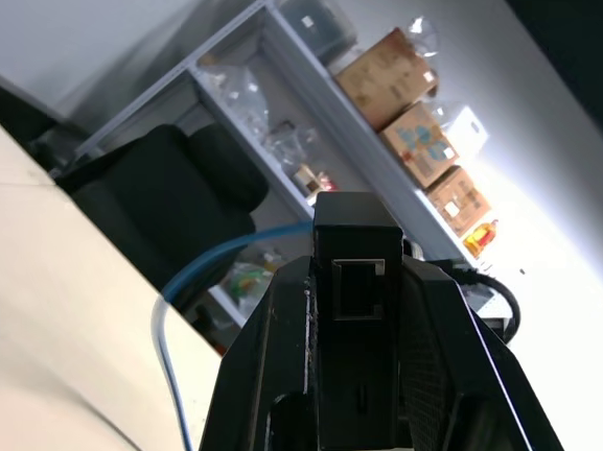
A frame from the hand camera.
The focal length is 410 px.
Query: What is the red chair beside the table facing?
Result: The chair beside the table is black, not red, and it's hard to tell what it is facing.
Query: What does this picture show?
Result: A tilted view past a black gripper shows a pale tabletop, a black chair and a grey shelf holding boxes and plastic bags.
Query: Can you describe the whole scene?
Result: The camera is tilted, with a black gripper at the bottom centre and a pale work surface on the left. A blue tube or cable curves over the surface, with a black chair just beyond it. Behind that, a grey shelving unit against a light wall holds cardboard boxes on top and clear plastic bags inside.
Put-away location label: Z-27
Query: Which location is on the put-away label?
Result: The put-away label gives location Z-27.
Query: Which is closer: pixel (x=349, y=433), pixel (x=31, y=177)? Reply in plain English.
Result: Going with pixel (x=349, y=433).
